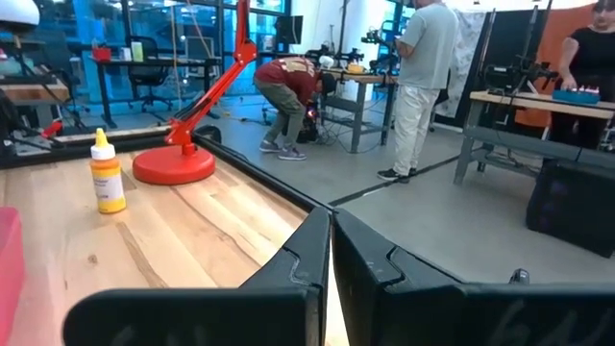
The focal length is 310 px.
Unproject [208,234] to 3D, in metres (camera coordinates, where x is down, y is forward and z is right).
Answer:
(0.081, 0.421, -0.132)

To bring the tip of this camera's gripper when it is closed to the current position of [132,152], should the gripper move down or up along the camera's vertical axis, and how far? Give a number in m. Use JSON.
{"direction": "up", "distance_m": 0.066}

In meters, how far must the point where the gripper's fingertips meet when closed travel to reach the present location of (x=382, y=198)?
2.184

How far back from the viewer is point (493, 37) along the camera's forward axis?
115.16 inches

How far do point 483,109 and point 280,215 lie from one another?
7.472ft

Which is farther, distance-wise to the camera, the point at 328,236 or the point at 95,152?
the point at 95,152

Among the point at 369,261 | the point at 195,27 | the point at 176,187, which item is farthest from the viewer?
the point at 195,27

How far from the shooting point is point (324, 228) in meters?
0.087

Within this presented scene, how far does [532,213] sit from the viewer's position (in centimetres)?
199.6

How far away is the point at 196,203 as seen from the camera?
1.617ft

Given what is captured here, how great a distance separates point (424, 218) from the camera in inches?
78.34

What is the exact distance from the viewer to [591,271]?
5.317 ft

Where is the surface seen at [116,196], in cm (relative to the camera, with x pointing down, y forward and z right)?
(3.2, 44.2, -26.9)

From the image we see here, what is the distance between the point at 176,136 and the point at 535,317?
0.626 metres

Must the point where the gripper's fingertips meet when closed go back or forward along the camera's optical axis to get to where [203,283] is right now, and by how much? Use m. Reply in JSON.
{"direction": "forward", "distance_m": 0.226}

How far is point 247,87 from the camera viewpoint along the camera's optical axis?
14.599 feet

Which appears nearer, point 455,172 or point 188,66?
point 455,172

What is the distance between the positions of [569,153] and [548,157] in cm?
11.1

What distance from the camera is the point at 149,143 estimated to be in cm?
71.6

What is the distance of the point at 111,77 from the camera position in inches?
139.21

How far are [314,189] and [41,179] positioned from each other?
5.910 ft

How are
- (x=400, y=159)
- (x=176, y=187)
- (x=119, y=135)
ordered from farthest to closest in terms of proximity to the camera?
(x=400, y=159), (x=119, y=135), (x=176, y=187)

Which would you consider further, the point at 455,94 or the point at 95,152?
the point at 455,94

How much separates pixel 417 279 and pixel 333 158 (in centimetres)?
286.5

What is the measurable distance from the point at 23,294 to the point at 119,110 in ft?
13.013

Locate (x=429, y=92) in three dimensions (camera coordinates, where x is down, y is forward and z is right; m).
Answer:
(-0.552, 2.116, 0.835)

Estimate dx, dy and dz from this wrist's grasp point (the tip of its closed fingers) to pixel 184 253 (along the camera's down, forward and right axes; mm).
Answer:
(78, 269, -157)
